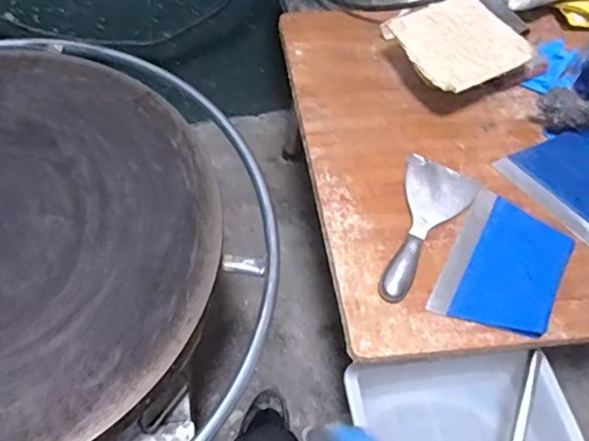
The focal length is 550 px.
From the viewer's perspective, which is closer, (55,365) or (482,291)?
(55,365)

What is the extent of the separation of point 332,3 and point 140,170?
0.452m

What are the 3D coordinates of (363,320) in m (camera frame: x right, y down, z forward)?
(0.075, 0.113, 0.625)

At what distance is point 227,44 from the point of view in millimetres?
1243

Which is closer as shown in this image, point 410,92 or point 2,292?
point 2,292

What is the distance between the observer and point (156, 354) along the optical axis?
1.811 ft

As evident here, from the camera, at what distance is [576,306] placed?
0.670m

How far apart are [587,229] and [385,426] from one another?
1.208 ft

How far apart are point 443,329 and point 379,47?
1.463 ft

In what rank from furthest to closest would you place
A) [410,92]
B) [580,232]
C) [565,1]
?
[565,1]
[410,92]
[580,232]

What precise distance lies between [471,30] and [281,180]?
0.713 m

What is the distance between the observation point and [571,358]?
4.115 ft

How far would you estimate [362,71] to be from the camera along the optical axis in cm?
83.2

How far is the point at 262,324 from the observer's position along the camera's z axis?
2.052 ft

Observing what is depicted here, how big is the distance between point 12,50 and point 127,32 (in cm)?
38.1

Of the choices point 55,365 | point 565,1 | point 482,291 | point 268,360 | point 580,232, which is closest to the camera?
point 55,365

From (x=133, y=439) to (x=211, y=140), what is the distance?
2.812 ft

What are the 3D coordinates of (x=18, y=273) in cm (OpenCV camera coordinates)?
(-30.7, 6.0, 58.3)

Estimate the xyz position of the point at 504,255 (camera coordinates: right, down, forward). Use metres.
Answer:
(0.246, 0.043, 0.688)

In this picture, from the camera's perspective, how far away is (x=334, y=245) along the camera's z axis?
67.1 cm

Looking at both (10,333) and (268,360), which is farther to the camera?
(268,360)

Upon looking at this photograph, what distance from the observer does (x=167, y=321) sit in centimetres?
57.3

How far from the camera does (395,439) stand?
78.0 centimetres
